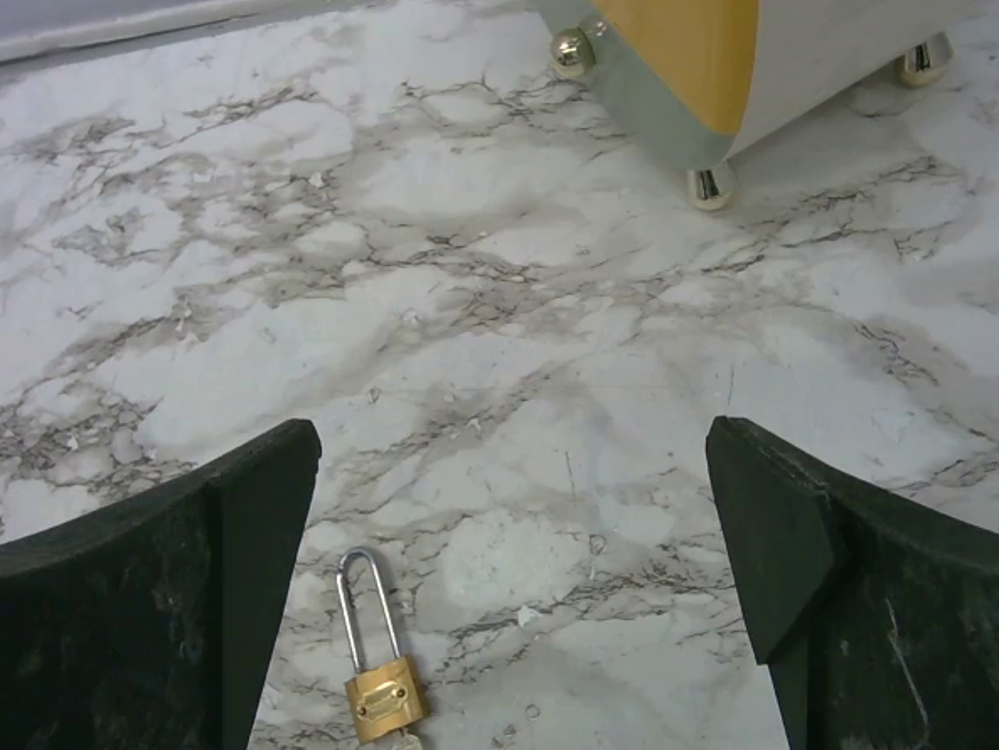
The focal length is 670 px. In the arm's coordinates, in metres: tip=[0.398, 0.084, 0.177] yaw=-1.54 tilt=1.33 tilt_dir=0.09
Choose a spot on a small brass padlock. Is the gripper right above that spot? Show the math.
Small brass padlock: pixel (388, 700)
Where the gripper would land: (607, 540)
Error right in the image ≈ -0.094 m
Error up in the image ≈ -0.062 m
Image right, in the arm's axes = (cos(yaw), sin(yaw)) = (cos(-1.54), sin(-1.54)) = (0.031, -1.000)
Image up, in the arm's axes = (-sin(yaw), cos(yaw)) = (1.000, 0.031)
Move = error right × image right + error up × image up = -0.094 × (0.031, -1.000) + (-0.062) × (1.000, 0.031) = (-0.065, 0.092) m
Goal = tip + move = (0.398, 0.084) + (-0.065, 0.092) = (0.333, 0.176) m
Length of the move = √((-0.065)² + 0.092²) = 0.113 m
Lined up (within 0.02 m)? 0.113 ≥ 0.02, so no
